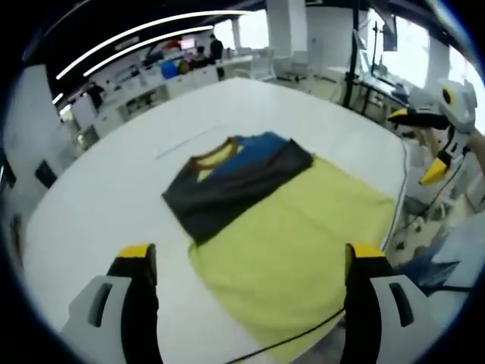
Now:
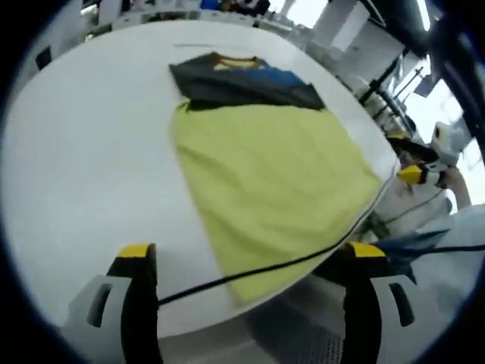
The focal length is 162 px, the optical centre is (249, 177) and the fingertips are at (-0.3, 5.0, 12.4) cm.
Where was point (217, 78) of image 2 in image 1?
[205, 198]
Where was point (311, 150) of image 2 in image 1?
[311, 228]
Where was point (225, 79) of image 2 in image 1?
[212, 195]
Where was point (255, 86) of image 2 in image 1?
[239, 186]
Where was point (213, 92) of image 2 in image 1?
[208, 219]
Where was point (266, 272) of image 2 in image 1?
[295, 339]
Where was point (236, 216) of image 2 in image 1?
[263, 316]
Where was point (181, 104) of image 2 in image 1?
[190, 244]
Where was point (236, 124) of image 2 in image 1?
[238, 244]
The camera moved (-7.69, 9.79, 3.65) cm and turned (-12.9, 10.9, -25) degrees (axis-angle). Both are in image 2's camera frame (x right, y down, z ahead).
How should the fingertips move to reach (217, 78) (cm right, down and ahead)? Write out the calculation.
Match in image 1: (205, 198)
Lens distortion: too large to triangulate
Estimated depth ≈ 23.9 cm
Right of the camera ≈ -5.5 cm
Down from the camera ≈ -17.3 cm
From the fingertips = (right, down, depth) - fingertips = (-5.5, -17.3, 23.9) - (-0.3, 5.0, 12.4) = (-5.2, -22.3, 11.5) cm
Between the fingers? no
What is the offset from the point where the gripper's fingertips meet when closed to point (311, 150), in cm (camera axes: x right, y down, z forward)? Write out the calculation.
Match in image 1: (311, 228)
Lens distortion: too large to triangulate
Estimated depth ≈ 24.2 cm
Right of the camera ≈ 9.9 cm
Down from the camera ≈ -4.3 cm
From the fingertips = (right, down, depth) - fingertips = (9.9, -4.3, 24.2) - (-0.3, 5.0, 12.4) = (10.2, -9.3, 11.8) cm
Between the fingers? no
